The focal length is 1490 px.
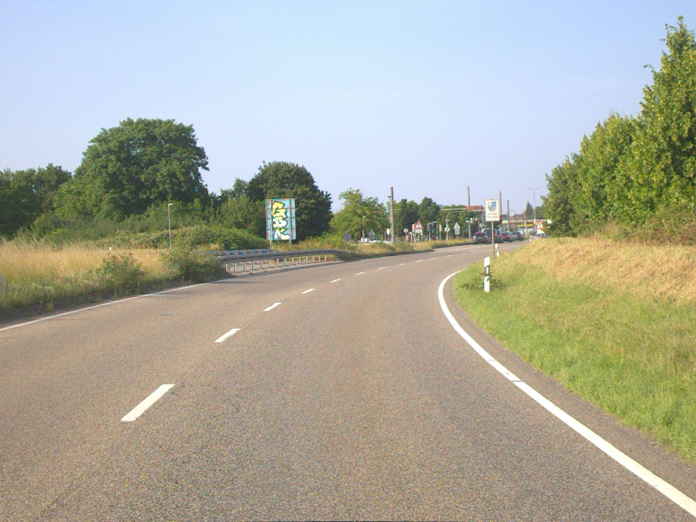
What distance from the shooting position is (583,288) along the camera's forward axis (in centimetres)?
2589

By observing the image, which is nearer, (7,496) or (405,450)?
(7,496)

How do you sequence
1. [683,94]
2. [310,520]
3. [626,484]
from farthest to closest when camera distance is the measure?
1. [683,94]
2. [626,484]
3. [310,520]

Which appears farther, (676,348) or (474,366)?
(474,366)

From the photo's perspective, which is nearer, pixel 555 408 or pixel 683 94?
pixel 555 408

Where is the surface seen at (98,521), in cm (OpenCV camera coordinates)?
(-130, 135, 777)

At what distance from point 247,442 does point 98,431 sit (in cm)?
124

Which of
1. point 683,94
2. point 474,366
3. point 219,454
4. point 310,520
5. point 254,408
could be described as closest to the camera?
point 310,520

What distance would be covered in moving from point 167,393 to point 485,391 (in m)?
3.12

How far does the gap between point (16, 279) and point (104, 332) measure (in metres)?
4.31

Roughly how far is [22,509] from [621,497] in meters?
3.45

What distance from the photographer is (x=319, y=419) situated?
12377 mm

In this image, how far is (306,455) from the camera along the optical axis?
10.3 m

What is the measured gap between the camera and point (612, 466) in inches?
397

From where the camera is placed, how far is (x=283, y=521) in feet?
25.8

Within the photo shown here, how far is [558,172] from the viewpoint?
7220 cm

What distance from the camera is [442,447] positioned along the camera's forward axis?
35.7 feet

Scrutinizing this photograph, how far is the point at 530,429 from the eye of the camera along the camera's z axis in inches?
462

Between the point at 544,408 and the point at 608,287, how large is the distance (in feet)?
36.5

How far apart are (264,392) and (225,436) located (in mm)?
3192

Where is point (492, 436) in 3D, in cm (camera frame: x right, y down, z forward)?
(112, 135, 1156)

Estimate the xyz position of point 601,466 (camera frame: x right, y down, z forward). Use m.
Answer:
(1.72, 1.39, 10.15)

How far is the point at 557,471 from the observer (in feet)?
32.1
